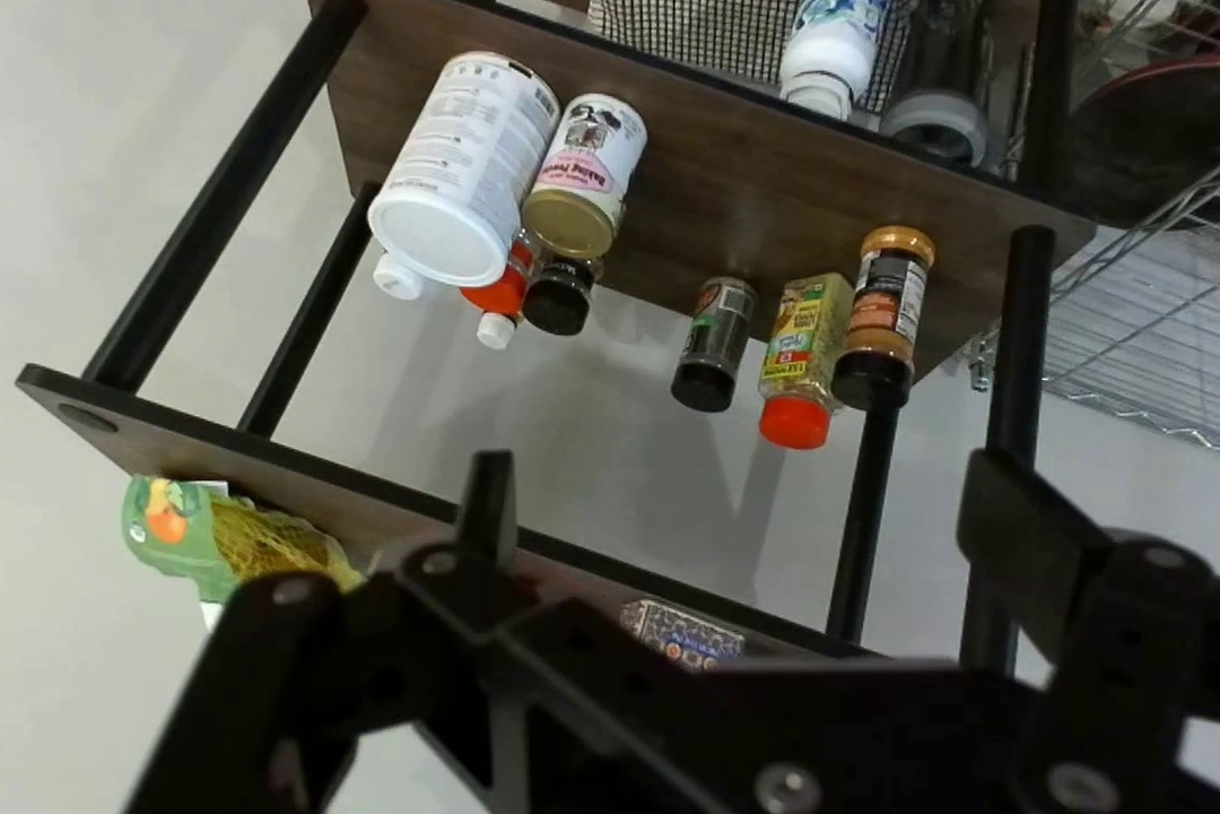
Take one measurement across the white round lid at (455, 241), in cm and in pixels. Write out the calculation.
True span: about 10.3 cm
Edge pixels: (370, 222), (506, 253)
Span in pixels = sqrt((506 - 370)^2 + (253 - 222)^2) = 139 px
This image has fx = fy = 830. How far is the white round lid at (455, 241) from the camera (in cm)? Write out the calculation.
Distance = focal length * true span / span in pixels = 830 * 10.3 / 139 = 61.5 cm
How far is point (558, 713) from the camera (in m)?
0.09
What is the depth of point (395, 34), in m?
0.62
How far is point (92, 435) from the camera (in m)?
0.50
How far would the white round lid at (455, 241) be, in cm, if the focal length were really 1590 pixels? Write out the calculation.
Distance = focal length * true span / span in pixels = 1590 * 10.3 / 139 = 117.8 cm
